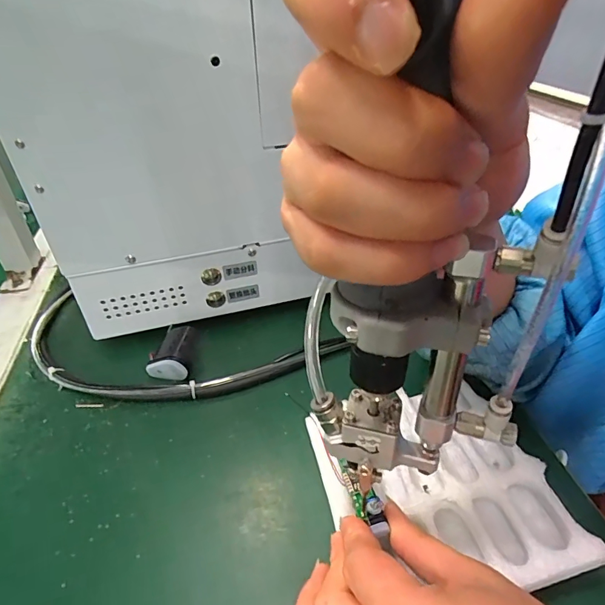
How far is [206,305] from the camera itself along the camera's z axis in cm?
39.0

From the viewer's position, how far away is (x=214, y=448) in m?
0.30

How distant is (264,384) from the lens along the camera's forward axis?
0.35 m

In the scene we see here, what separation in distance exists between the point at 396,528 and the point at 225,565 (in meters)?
0.10

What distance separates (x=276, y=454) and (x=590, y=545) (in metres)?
0.18

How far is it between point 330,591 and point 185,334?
232mm

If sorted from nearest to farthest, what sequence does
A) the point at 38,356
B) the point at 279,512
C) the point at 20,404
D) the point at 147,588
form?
the point at 147,588 < the point at 279,512 < the point at 20,404 < the point at 38,356

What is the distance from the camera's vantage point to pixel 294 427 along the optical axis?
1.020ft

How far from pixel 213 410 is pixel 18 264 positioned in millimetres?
325

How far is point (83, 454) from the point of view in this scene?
11.90 inches

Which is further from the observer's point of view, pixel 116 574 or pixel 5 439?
pixel 5 439

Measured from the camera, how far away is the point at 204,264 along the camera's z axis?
36.4 cm

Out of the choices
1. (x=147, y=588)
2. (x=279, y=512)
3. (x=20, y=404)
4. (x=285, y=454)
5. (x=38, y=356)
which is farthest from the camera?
(x=38, y=356)

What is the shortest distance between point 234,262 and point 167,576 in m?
0.23

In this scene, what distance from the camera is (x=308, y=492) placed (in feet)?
0.90

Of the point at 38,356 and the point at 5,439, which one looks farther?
the point at 38,356

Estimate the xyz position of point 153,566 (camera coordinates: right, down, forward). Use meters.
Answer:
(-0.085, 0.150, 0.239)

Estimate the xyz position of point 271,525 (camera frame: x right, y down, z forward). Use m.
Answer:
(-0.019, 0.136, 0.257)

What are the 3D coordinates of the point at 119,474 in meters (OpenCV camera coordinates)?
(-0.126, 0.118, 0.289)

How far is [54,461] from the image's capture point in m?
0.30

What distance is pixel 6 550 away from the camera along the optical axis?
0.25 meters

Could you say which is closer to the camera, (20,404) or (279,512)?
(279,512)

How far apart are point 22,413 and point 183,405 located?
5.02 inches
